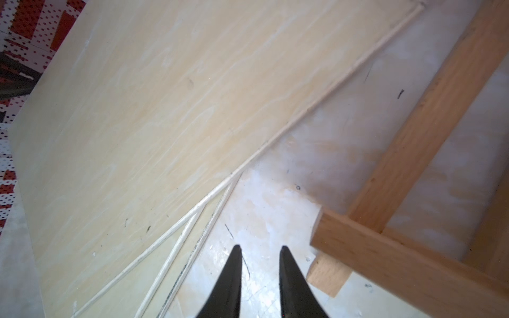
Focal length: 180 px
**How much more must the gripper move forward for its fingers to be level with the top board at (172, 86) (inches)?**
5.6 inches.

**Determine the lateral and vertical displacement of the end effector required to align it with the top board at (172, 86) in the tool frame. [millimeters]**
Left by 93 millimeters; up by 65 millimeters.

